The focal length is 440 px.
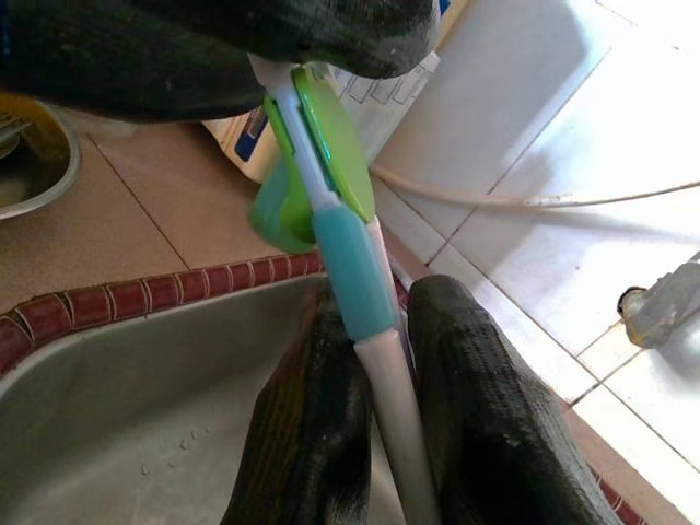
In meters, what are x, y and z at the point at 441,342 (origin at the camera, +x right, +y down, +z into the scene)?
(0.014, 0.014, 0.069)

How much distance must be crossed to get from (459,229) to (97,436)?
354 mm

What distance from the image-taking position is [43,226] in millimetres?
223

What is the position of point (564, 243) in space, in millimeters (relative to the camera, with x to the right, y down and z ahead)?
(199, -13, 402)

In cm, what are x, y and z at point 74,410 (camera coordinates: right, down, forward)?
(-14.3, 8.0, 22.7)

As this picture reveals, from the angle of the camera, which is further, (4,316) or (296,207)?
(4,316)

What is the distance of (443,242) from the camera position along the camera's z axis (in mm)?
460

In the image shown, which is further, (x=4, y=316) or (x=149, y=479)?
(x=149, y=479)

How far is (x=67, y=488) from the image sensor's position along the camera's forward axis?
0.860 ft

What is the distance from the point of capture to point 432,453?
0.069 metres

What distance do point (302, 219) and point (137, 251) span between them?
21.5 centimetres

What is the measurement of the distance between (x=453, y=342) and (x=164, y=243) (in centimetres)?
23.9

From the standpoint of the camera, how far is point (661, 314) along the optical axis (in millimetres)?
311

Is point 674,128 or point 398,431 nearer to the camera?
point 398,431

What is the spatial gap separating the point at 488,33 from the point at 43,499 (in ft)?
1.642

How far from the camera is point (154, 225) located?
27.5cm

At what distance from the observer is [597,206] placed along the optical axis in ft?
1.266

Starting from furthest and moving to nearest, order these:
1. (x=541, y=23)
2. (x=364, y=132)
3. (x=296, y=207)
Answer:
1. (x=541, y=23)
2. (x=364, y=132)
3. (x=296, y=207)

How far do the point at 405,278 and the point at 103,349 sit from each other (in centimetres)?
25.3

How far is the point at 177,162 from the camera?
1.126ft

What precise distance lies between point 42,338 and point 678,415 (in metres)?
0.464

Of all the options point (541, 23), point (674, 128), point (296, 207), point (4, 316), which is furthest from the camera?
point (541, 23)

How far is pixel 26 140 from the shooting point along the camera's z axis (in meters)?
0.243
